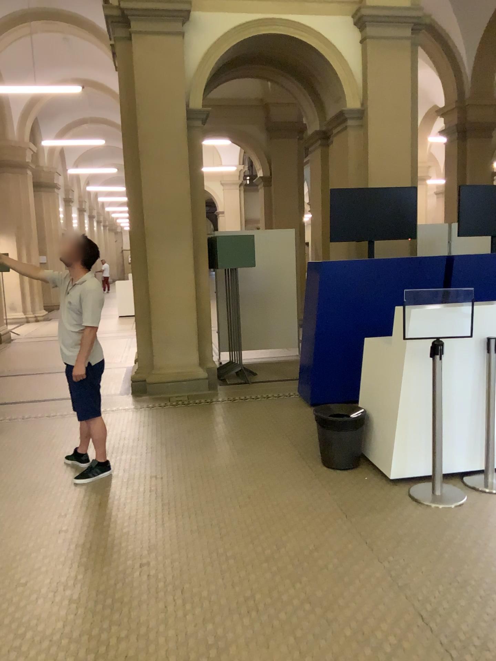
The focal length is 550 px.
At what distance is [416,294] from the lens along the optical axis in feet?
11.3

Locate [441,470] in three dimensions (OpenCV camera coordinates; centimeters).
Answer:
(130, 96, 370)

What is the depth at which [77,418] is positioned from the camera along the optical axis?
3.87 meters

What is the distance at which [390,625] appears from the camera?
225 centimetres

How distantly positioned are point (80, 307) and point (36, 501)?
130 centimetres

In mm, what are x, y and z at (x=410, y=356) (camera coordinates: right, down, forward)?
(1031, 177, 3488)

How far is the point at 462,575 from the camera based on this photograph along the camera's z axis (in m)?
2.57

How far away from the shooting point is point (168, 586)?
101 inches

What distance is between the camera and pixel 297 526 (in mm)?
3072

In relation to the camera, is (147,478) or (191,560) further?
(147,478)

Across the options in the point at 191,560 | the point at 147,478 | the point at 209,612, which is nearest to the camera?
the point at 209,612

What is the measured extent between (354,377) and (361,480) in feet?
2.65

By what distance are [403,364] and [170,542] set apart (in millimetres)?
1764

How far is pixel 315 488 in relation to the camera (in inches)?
141

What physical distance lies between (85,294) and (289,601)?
235 cm

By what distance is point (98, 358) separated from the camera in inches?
153

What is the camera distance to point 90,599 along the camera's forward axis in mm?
2498

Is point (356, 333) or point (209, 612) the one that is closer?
point (209, 612)

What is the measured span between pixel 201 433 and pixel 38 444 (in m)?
1.36

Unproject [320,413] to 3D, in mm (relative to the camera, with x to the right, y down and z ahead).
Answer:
(537, 637, 4117)

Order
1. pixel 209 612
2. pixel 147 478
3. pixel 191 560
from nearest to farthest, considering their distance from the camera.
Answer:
pixel 209 612
pixel 191 560
pixel 147 478

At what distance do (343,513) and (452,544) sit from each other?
624 mm
